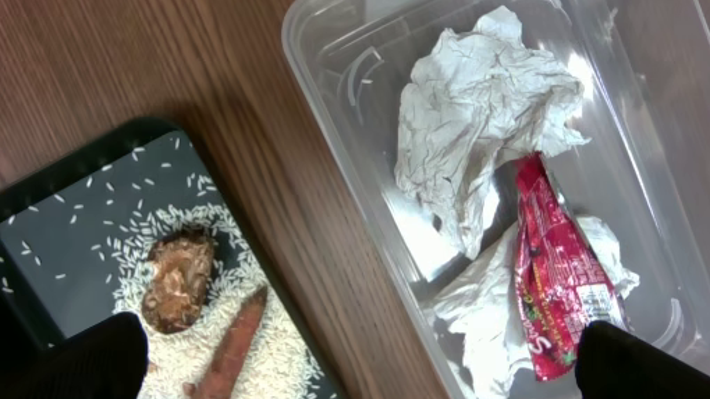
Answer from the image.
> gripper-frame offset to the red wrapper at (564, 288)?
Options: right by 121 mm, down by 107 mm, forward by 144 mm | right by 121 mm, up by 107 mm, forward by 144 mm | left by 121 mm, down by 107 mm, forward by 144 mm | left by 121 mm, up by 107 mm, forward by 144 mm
right by 121 mm, down by 107 mm, forward by 144 mm
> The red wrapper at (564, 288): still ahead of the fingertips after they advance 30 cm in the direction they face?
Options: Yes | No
No
